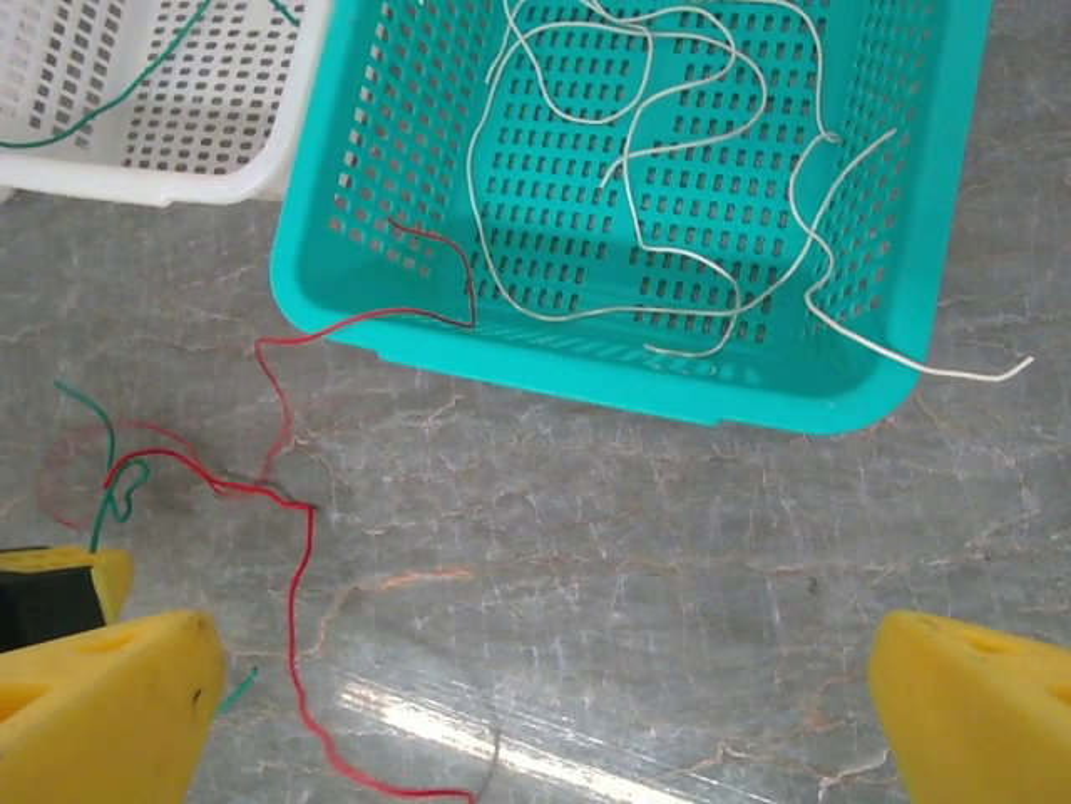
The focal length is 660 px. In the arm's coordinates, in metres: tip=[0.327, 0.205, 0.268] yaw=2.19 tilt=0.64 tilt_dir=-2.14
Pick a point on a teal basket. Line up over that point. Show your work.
Teal basket: pixel (399, 96)
Going straight down, the gripper lands at: (675, 530)
Offset right in the picture ≈ -0.123 m
Offset up in the picture ≈ 0.214 m
Picture right, in the arm's axes = (cos(yaw), sin(yaw)) = (cos(2.19), sin(2.19)) = (-0.580, 0.814)
Picture up, in the arm's axes = (-sin(yaw), cos(yaw)) = (-0.814, -0.580)
Move = offset right × picture right + offset up × picture up = -0.123 × (-0.580, 0.814) + 0.214 × (-0.814, -0.580) = (-0.103, -0.224) m
Target = tip + move = (0.327, 0.205) + (-0.103, -0.224) = (0.224, -0.019) m
Distance to move = √((-0.103)² + (-0.224)²) = 0.247 m
Lined up before moving (within 0.02 m)? 0.247 ≥ 0.02, so no
